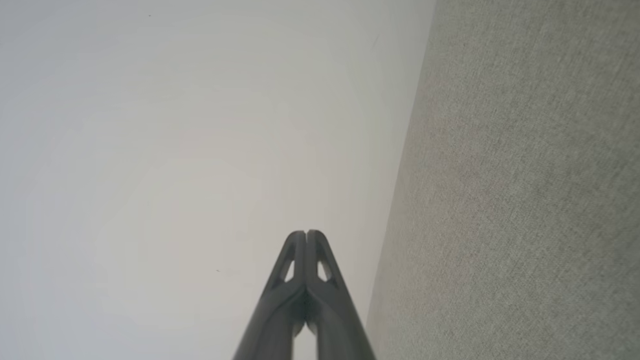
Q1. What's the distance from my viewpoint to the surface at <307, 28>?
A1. It's 0.492m away.

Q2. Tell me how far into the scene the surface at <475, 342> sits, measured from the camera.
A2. About 0.222m.

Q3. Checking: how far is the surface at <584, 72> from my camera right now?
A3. 0.140m.

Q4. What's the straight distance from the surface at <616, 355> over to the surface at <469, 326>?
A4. ~0.105m

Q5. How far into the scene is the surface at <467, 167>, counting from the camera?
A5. I'd estimate 0.234m.

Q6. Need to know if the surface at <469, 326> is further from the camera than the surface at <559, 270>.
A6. Yes

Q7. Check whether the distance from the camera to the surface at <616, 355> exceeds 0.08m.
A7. Yes

